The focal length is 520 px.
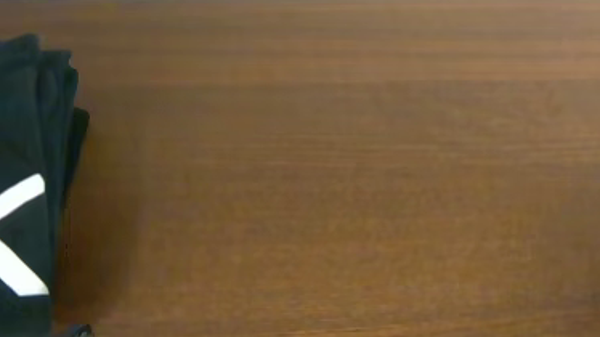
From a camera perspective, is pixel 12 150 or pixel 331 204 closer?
pixel 12 150

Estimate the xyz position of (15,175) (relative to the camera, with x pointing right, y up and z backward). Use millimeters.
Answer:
(-177, -4, -347)

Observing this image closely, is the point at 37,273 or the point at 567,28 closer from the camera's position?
the point at 37,273

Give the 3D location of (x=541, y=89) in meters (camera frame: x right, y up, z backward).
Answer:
(0.229, 0.075, -0.472)

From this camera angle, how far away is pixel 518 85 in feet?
1.564

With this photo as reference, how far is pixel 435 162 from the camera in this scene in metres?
0.423

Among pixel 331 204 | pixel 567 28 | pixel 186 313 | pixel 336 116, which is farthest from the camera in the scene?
pixel 567 28

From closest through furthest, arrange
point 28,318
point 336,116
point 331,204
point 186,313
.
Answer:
point 28,318 → point 186,313 → point 331,204 → point 336,116

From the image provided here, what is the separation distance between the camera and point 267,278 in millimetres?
367

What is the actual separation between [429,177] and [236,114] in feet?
0.587

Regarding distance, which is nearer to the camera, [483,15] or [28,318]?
[28,318]

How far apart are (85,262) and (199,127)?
144mm

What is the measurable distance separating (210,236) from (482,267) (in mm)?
198

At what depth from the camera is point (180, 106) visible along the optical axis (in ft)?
1.591

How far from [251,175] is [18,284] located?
0.580 ft

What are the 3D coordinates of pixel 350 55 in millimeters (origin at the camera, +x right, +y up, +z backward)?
(51, 113, -517)

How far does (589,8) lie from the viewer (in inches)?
21.65

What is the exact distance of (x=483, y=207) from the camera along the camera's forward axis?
1.286 feet

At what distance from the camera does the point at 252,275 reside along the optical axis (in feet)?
1.214

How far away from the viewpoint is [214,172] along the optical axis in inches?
17.01

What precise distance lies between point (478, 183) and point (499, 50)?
0.179 m

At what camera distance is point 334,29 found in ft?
1.791

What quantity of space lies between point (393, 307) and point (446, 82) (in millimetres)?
237
